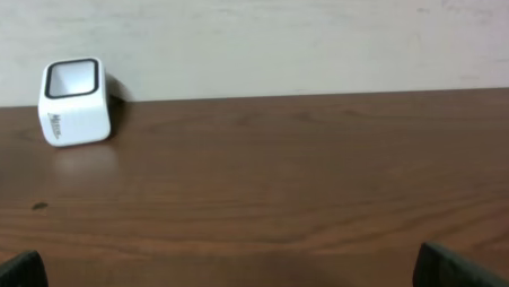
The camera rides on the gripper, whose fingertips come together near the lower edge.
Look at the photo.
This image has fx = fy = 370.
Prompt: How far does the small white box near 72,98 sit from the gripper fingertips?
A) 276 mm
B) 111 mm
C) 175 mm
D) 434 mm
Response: D

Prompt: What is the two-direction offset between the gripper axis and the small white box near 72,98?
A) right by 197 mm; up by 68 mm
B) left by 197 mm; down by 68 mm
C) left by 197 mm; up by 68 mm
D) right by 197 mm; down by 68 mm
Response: B

